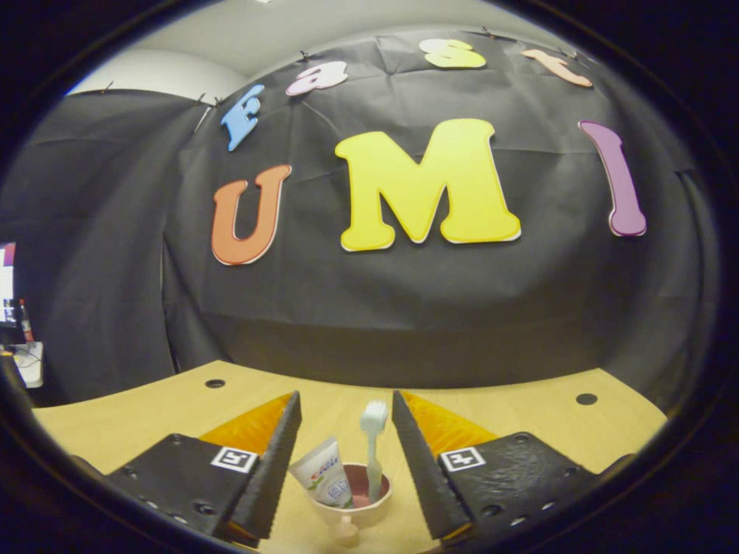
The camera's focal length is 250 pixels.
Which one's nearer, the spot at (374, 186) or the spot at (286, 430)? the spot at (286, 430)
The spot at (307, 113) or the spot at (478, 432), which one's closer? the spot at (478, 432)
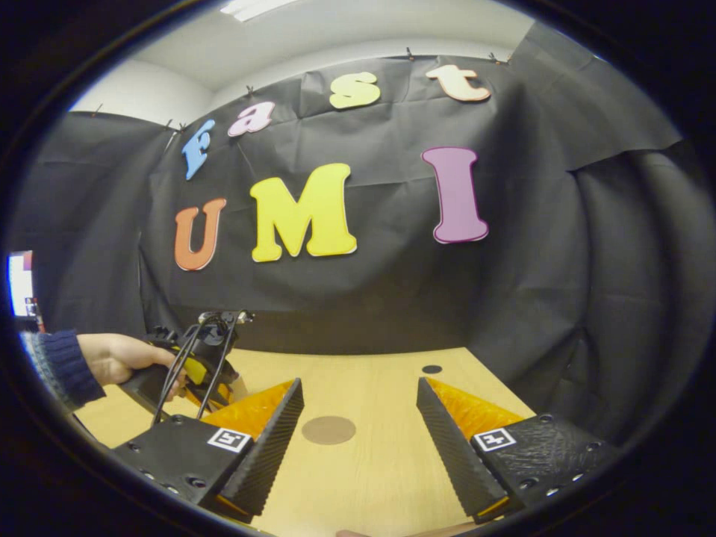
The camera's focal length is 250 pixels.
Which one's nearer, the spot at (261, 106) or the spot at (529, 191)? the spot at (529, 191)
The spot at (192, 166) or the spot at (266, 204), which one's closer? the spot at (266, 204)
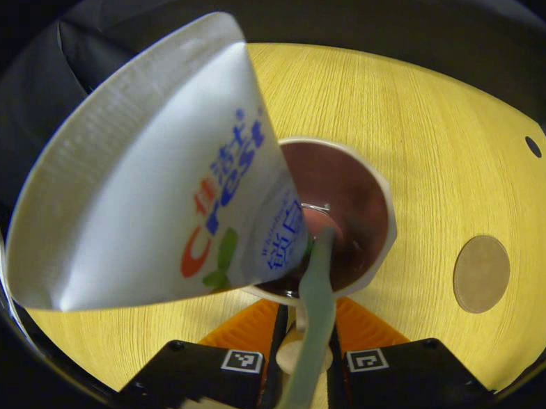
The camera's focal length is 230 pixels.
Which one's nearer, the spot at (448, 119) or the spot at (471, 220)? the spot at (471, 220)
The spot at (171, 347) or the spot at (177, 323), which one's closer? the spot at (171, 347)
